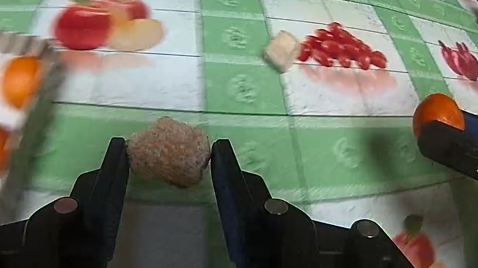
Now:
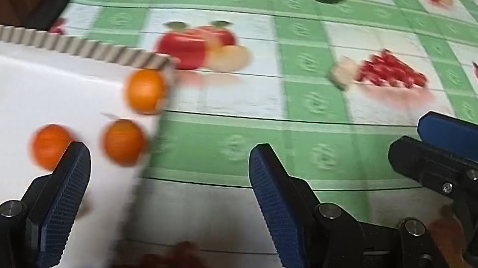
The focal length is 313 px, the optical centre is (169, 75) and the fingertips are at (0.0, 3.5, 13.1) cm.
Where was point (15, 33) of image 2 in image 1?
out of view
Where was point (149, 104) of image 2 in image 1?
[20, 101]
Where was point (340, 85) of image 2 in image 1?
[276, 66]
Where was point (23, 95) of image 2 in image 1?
out of view
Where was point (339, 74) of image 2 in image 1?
[275, 52]
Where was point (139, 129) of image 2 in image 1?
[5, 133]
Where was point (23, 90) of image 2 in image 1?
out of view
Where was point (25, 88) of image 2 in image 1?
out of view
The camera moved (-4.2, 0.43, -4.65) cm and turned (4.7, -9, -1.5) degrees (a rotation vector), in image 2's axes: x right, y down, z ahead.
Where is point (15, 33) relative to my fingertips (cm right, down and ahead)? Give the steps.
Same point in image 1: out of view, so can't triangulate
Depth: about 25.7 cm
Right of the camera: about -13.9 cm
Down from the camera: about -3.8 cm
From the fingertips = (right, down, depth) - fingertips = (-13.9, -3.8, 25.7) - (0.0, 3.5, 13.1) = (-13.9, -7.3, 12.6) cm
Between the fingers? no
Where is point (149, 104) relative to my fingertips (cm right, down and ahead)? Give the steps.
Same point in image 1: (20, 101)
Lens distortion: too large to triangulate
Depth: about 22.1 cm
Right of the camera = (x - centre x) * depth / focal length = (149 - 169) * 22.1 / 313 = -1.4 cm
Down from the camera = (y - centre y) * depth / focal length = (104 - 75) * 22.1 / 313 = 2.0 cm
From the fingertips = (right, down, depth) - fingertips = (-1.4, 2.0, 22.1) - (0.0, 3.5, 13.1) = (-1.4, -1.5, 9.0) cm
Between the fingers? no
